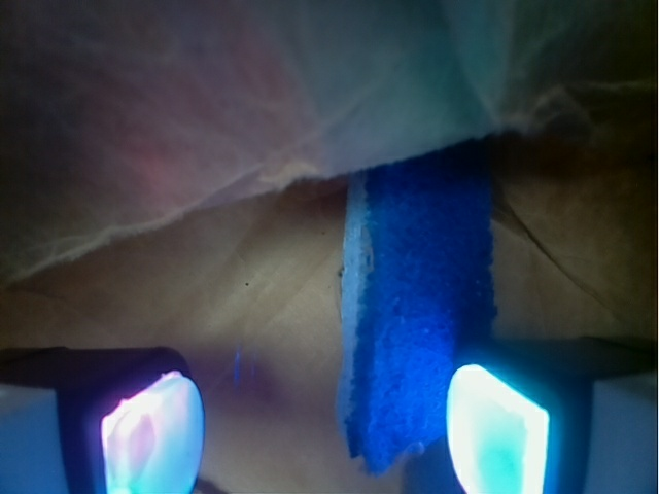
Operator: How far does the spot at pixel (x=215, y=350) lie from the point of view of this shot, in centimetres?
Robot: ~9.3 centimetres
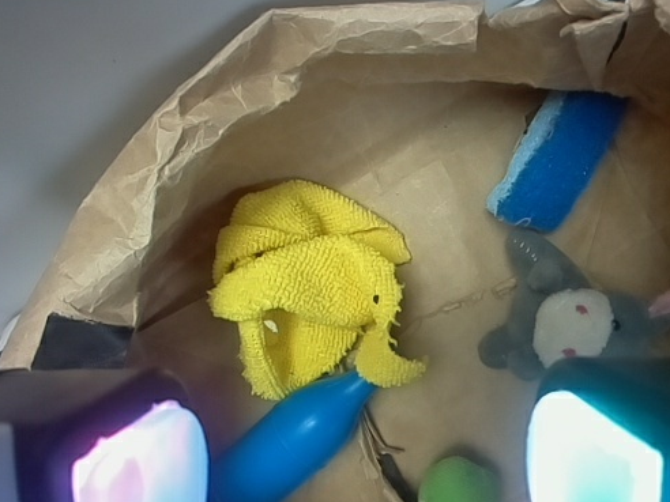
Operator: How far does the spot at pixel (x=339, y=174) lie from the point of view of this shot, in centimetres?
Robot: ~21.1 centimetres
